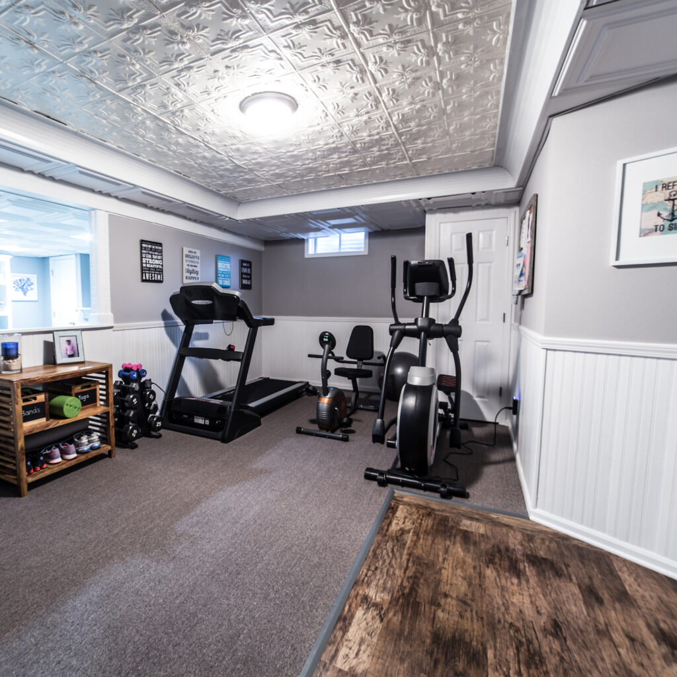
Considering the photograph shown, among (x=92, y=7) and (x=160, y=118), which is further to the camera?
(x=160, y=118)

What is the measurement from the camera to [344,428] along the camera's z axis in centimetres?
364

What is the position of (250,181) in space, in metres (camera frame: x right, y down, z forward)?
(-0.87, -1.55, 3.50)

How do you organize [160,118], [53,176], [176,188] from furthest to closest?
[176,188] → [53,176] → [160,118]

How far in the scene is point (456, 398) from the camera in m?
3.00

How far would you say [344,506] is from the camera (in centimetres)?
221

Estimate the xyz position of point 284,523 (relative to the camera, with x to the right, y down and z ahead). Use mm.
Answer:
(-309, 1063, 2029)

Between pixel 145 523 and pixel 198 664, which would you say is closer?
pixel 198 664

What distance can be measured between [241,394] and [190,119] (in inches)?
89.0

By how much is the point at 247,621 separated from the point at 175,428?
7.91ft

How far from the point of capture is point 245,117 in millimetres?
2309

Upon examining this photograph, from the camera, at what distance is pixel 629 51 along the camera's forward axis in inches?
56.0

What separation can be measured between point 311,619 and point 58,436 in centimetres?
239

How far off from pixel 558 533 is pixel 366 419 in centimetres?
221

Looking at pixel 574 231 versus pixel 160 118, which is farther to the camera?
pixel 160 118

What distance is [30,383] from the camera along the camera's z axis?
7.65 ft

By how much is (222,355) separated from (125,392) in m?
0.89

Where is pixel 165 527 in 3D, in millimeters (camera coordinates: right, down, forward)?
(-971, 1060, 1988)

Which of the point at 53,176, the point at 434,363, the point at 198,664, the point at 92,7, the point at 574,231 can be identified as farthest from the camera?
the point at 434,363

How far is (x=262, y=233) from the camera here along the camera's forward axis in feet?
16.9

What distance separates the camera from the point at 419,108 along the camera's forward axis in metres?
2.20

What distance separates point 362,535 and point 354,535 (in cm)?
5

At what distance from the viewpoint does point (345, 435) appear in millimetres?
3283
